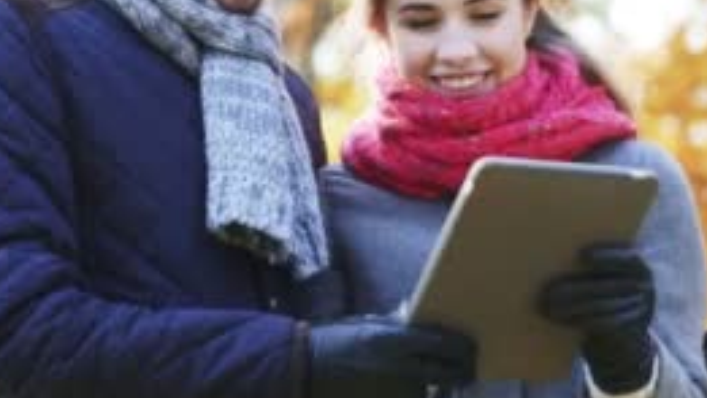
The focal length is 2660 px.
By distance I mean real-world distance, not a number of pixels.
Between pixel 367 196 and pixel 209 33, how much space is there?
0.41m

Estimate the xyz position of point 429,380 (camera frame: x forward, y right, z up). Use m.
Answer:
(3.10, 0.09, -0.21)

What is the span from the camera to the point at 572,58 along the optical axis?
3.68 metres

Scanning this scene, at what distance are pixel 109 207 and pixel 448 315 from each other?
0.45m

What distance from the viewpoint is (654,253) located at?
3525mm

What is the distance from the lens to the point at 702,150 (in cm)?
956

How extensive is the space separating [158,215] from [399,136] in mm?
459

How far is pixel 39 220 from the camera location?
3.12 meters

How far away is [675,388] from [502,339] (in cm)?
32

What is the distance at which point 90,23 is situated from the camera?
3.37 m

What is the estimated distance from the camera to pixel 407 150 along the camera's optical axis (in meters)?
3.62

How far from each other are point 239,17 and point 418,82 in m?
0.28

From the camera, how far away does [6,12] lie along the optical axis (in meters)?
3.29

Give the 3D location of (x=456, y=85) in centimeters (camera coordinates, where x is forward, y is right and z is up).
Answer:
(357, 14, 15)

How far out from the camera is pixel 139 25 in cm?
338

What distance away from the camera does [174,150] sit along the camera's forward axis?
11.0 ft

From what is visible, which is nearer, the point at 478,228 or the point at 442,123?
the point at 478,228

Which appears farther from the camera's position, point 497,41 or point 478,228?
point 497,41

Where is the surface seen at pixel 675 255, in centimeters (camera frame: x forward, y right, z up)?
(354, 43, -8)

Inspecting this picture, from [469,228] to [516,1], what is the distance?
26.6 inches
